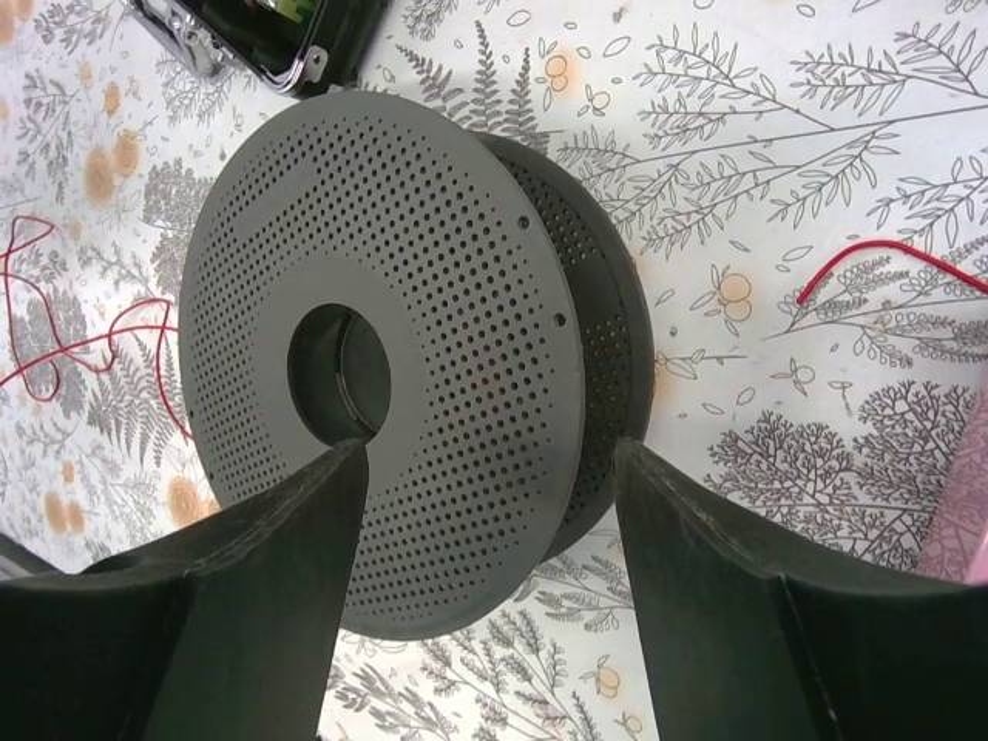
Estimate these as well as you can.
how much to nudge the hand left or right for the perforated flange at <362, 204>
Answer:
Left 4.4 cm
Depth of the perforated flange at <362, 204> from the viewer?
Answer:
20.5 cm
